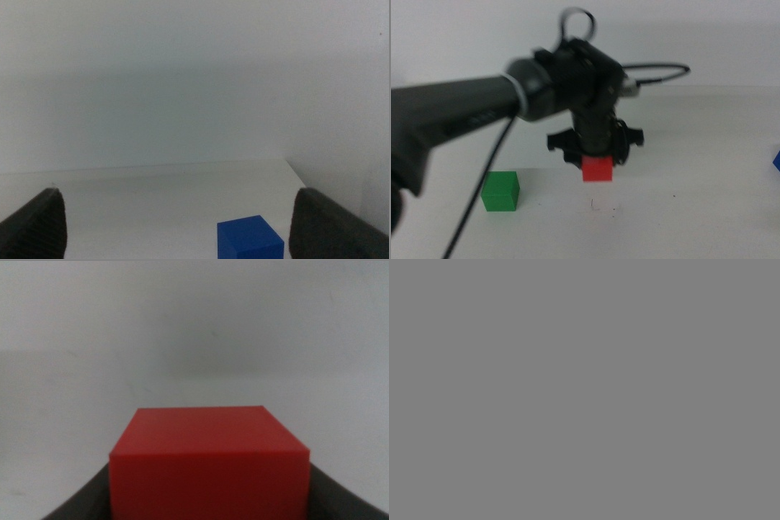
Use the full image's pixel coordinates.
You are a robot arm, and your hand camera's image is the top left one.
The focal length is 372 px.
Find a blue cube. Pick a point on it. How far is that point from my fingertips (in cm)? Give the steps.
Where the fingertips would meet: at (180, 215), depth ≈ 11.9 cm
Blue cube: at (250, 241), depth ≈ 34.4 cm
Ahead = object depth − fingertip depth = 34.4 − 11.9 = 22.5 cm
Right of the fingertips ≈ 7.7 cm
Down from the fingertips ≈ 8.3 cm
Distance = √(ahead² + right² + down²) = √(22.5² + 7.7² + 8.3²) = 25.2 cm
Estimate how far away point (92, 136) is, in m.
0.658
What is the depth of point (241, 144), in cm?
66.3
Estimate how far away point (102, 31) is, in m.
0.602
